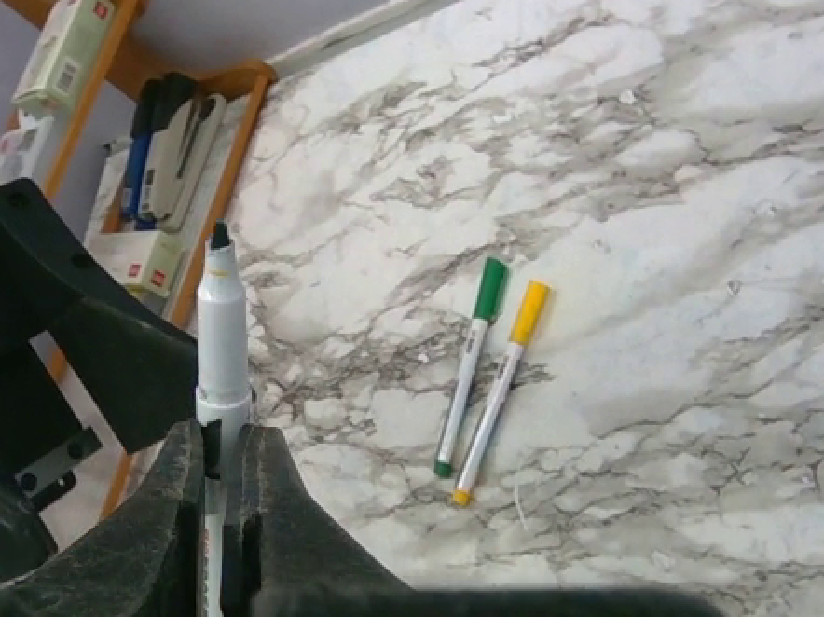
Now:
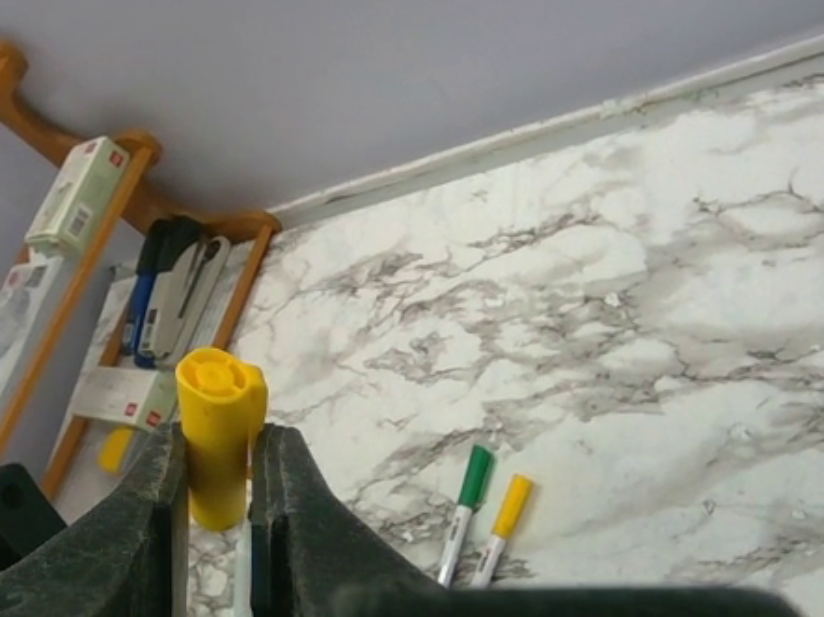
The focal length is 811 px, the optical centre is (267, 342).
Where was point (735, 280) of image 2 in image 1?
[759, 58]
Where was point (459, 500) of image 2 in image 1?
[474, 314]
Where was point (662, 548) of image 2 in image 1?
[686, 334]
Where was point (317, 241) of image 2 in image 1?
[316, 85]
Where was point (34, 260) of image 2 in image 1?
[24, 124]
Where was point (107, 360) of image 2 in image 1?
[108, 229]
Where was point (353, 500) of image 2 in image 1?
[366, 335]
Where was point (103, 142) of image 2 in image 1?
out of view
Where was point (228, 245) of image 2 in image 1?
[223, 101]
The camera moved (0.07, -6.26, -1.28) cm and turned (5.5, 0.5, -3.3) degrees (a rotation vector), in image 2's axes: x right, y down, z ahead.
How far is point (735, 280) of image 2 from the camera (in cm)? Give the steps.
Match in image 1: (759, 58)
Lens distortion: small
Without the rotation = (759, 58) rotated by (-5.5, -0.5, 3.3) degrees = (749, 171)
Parallax in y = 171 - 280 = -109 px
Pixels from centre = 171 - 342 = -171 px
Depth = (focal length * move down - pixels from centre * move ahead) / parallax = (811 * (-6.26) - (-171) * (-1.28)) / (-109) = (-5076.86 - 218.88) / (-109) = -5295.74 / (-109) = 48.6 cm
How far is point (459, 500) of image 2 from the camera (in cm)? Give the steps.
Match in image 1: (474, 314)
Lens distortion: small
Without the rotation = (474, 314) rotated by (-5.5, -0.5, 3.3) degrees = (466, 404)
Parallax in y = 404 - 500 = -96 px
Pixels from centre = 404 - 342 = 62 px
Depth = (focal length * move down - pixels from centre * move ahead) / parallax = (811 * (-6.26) - 62 * (-1.28)) / (-96) = (-5076.86 - (-79.36)) / (-96) = -4997.5 / (-96) = 52.1 cm
